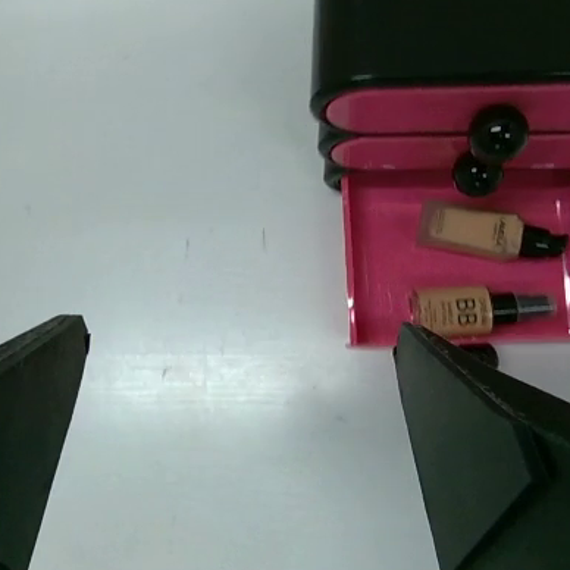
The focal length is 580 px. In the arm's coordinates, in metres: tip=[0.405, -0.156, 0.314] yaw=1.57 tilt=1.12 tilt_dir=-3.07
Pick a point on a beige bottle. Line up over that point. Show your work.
Beige bottle: at (489, 234)
Where the gripper would land: (311, 382)
Error right in the picture ≈ 0.127 m
Error up in the picture ≈ 0.099 m
Picture right, in the arm's axes = (cos(yaw), sin(yaw)) = (cos(1.57), sin(1.57)) = (0.001, 1.000)
Picture up, in the arm's axes = (-sin(yaw), cos(yaw)) = (-1.000, 0.001)
Move = error right * picture right + error up * picture up = 0.127 * (0.001, 1.000) + 0.099 * (-1.000, 0.001) = (-0.099, 0.127) m
Target = tip + move = (0.405, -0.156) + (-0.099, 0.127) = (0.306, -0.029) m
Length of the move = sqrt((-0.099)^2 + 0.127^2) = 0.161 m
Lined up already (within 0.02 m)? 0.161 >= 0.02, so no
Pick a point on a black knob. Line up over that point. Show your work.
Black knob: at (500, 131)
Where the gripper would land: (311, 382)
Error right in the picture ≈ 0.108 m
Error up in the picture ≈ 0.119 m
Picture right, in the arm's axes = (cos(yaw), sin(yaw)) = (cos(1.57), sin(1.57)) = (0.001, 1.000)
Picture up, in the arm's axes = (-sin(yaw), cos(yaw)) = (-1.000, 0.001)
Move = error right * picture right + error up * picture up = 0.108 * (0.001, 1.000) + 0.119 * (-1.000, 0.001) = (-0.119, 0.108) m
Target = tip + move = (0.405, -0.156) + (-0.119, 0.108) = (0.286, -0.048) m
Length of the move = sqrt((-0.119)^2 + 0.108^2) = 0.161 m
Lined up already (within 0.02 m)? 0.161 >= 0.02, so no
